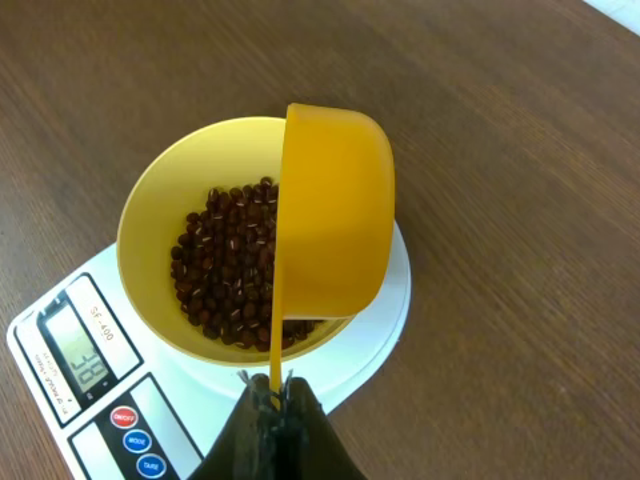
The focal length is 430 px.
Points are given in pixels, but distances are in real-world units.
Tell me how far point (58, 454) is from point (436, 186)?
282 millimetres

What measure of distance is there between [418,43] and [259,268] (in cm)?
24.0

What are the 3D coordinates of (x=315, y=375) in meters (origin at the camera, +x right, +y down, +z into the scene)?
(-0.003, 0.066, 0.212)

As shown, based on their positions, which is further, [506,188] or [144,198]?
[506,188]

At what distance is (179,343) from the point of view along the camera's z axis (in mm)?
174

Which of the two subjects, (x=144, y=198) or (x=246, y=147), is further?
(x=246, y=147)

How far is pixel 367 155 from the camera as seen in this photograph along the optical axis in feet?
0.36

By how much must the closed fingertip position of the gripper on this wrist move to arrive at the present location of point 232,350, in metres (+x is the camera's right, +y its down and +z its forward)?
(-0.033, 0.016, 0.104)

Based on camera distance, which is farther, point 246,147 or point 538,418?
point 538,418

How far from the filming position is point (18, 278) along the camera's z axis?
0.873ft

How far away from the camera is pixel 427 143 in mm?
313

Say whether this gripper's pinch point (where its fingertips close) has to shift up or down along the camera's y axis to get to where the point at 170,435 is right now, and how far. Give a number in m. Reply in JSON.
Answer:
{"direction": "down", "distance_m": 0.065}

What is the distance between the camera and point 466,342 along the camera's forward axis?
0.26 m

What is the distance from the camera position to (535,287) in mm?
273

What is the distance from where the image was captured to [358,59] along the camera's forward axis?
34.3 centimetres

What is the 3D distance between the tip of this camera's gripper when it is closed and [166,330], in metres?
0.10

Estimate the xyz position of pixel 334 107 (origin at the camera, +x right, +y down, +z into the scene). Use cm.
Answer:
(1.0, -9.9, 32.4)

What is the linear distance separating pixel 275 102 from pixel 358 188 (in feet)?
0.79

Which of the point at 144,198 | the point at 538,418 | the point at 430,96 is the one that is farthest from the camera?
the point at 430,96

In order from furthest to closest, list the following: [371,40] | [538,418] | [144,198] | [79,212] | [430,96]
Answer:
[371,40] → [430,96] → [79,212] → [538,418] → [144,198]

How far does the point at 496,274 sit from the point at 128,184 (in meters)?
0.25

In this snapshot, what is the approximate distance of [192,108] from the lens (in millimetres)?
322

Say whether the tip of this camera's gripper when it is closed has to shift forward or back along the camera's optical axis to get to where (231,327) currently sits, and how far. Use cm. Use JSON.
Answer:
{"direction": "forward", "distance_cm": 11.5}

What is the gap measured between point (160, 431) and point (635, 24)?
0.44m

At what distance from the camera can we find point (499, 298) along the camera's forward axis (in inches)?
10.61

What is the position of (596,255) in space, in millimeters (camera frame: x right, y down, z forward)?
(171, 9, 282)

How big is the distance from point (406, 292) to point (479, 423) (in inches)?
3.25
